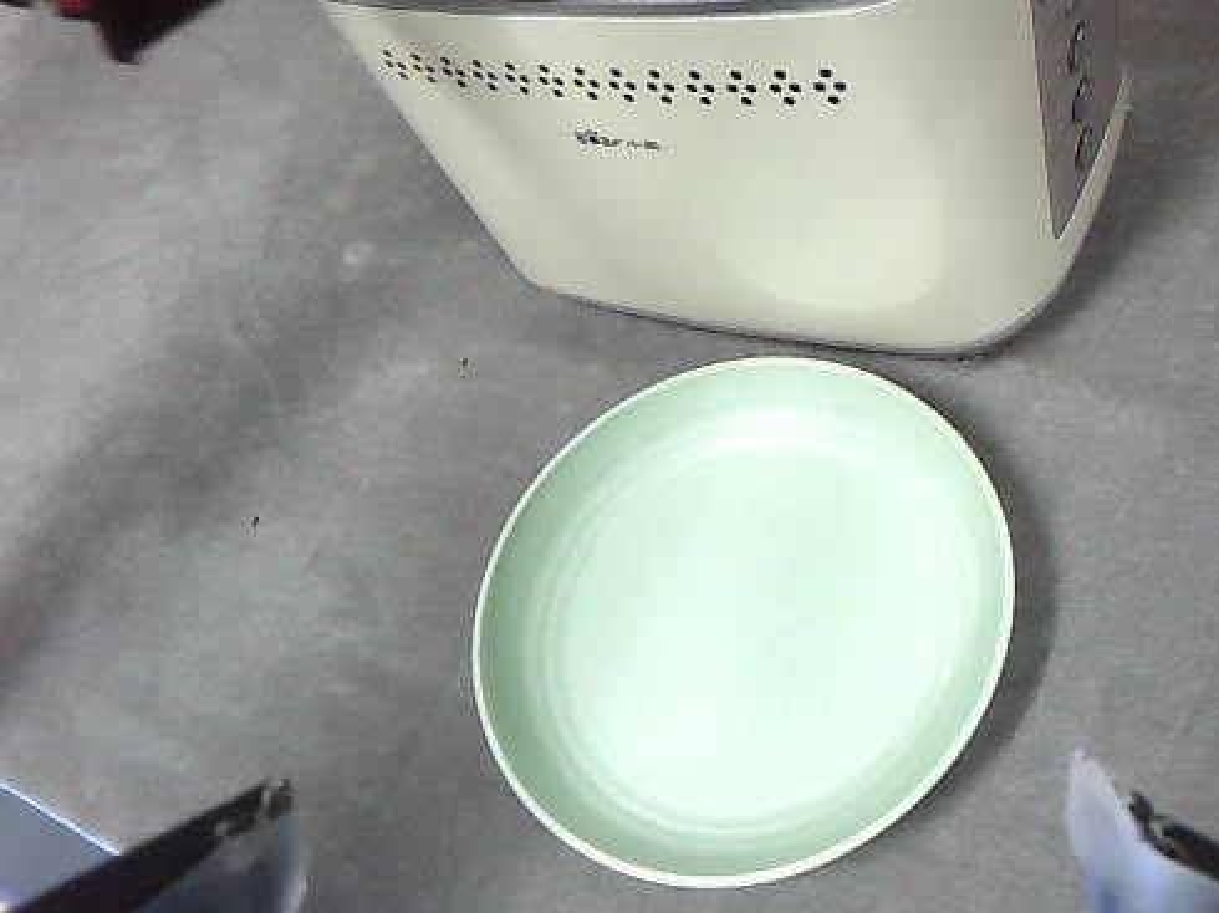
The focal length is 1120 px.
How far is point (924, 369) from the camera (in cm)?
42.8
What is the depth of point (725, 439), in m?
0.438
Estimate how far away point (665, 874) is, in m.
0.364
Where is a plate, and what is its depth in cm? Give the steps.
Location: (745, 625)
Opposite edges: (473, 621), (1013, 621)
Apparent size = 1013 - 473 = 540 px
True size: about 19.4 cm
Distance = focal length * true size / apparent size = 1120 * 19.4 / 540 = 40.2 cm
